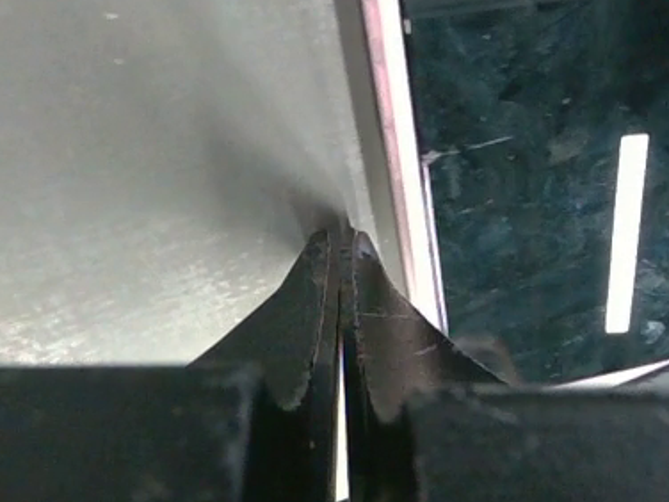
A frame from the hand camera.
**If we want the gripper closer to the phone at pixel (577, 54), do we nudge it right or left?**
right

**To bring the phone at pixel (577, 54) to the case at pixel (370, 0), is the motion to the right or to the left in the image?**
left

